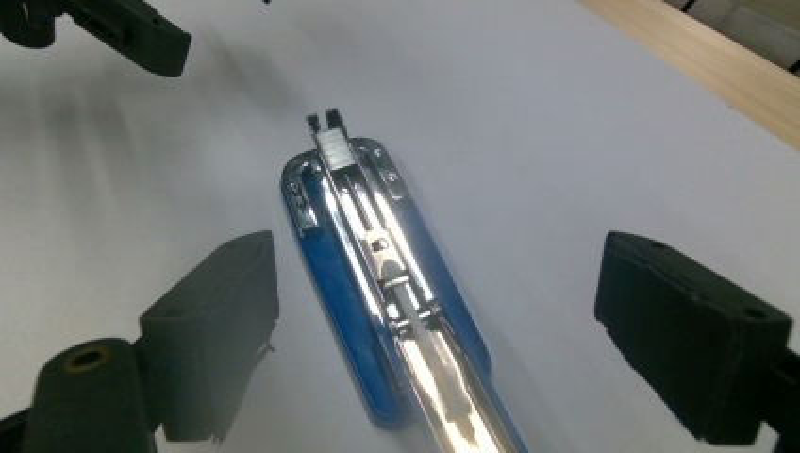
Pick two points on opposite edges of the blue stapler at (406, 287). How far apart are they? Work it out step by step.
Physical span ≈ 5.1 cm
Opposite edges: (331, 319), (447, 270)
Span in the image = √((447 − 331)² + (319 − 270)²) = 126 px
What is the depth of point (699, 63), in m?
0.301
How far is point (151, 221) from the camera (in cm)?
20.1
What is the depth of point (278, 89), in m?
0.260
